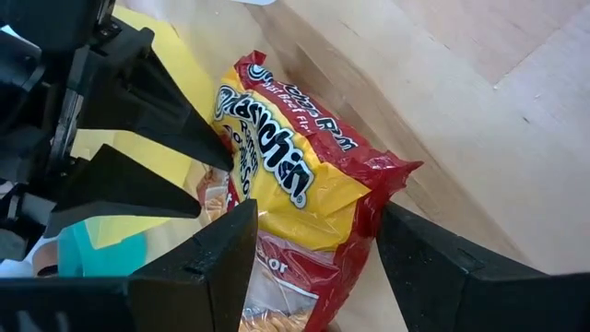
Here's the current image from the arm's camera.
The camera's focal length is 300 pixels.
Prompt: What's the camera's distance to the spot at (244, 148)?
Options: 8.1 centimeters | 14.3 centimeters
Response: 14.3 centimeters

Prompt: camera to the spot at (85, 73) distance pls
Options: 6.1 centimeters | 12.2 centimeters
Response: 12.2 centimeters

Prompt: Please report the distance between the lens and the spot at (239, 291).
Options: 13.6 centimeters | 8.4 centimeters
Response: 8.4 centimeters

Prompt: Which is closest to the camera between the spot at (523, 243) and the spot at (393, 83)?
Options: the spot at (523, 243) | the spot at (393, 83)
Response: the spot at (523, 243)

